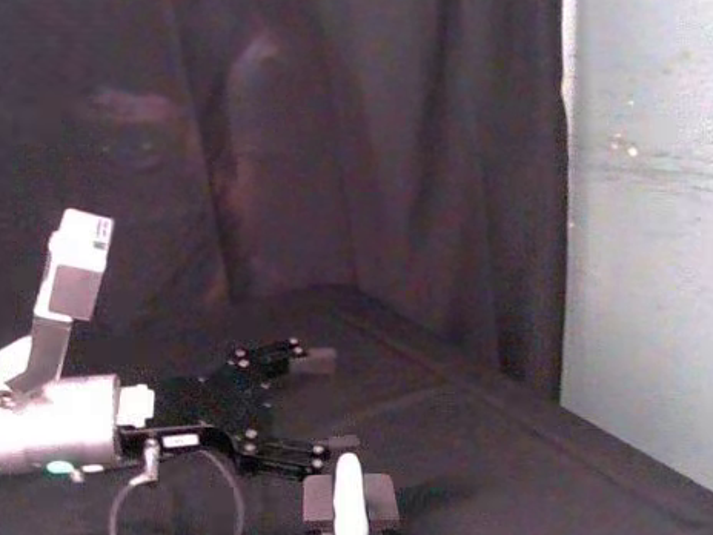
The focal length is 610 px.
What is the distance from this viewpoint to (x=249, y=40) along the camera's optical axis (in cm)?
76.8

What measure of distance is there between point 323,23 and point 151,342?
1.564 feet

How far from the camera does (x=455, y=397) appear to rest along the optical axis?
0.60 m

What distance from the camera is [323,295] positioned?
2.889 feet

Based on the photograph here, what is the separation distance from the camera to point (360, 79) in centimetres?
82.7

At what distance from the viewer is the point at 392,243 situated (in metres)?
0.91

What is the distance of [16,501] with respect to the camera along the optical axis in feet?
1.60

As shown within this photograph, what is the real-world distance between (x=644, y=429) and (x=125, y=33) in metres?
0.87

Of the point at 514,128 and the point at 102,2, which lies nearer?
the point at 102,2

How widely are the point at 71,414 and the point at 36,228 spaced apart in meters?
0.46

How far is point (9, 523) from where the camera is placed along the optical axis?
464 mm

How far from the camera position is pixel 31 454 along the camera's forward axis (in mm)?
351

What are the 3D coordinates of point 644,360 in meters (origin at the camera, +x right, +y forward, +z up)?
(0.391, 0.856, -0.127)

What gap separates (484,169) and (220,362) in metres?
0.46

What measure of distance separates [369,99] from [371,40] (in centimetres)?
7.6

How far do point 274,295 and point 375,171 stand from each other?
23.5 cm

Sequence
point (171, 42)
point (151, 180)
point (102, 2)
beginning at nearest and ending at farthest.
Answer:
point (102, 2) < point (171, 42) < point (151, 180)

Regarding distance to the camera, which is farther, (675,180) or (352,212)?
(352,212)

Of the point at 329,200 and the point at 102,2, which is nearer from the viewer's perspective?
the point at 102,2

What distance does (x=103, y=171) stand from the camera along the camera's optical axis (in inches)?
29.25

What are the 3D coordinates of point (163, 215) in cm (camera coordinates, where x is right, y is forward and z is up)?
(-26.0, 79.6, 6.9)

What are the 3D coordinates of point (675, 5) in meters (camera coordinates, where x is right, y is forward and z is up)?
(0.359, 0.709, 0.296)

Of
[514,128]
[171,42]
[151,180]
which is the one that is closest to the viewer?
[171,42]
